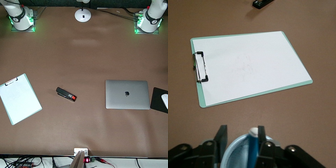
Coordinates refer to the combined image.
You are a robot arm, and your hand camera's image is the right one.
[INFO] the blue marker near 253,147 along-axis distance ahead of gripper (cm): 1.1
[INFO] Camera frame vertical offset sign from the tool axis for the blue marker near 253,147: down
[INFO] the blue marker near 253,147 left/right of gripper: right
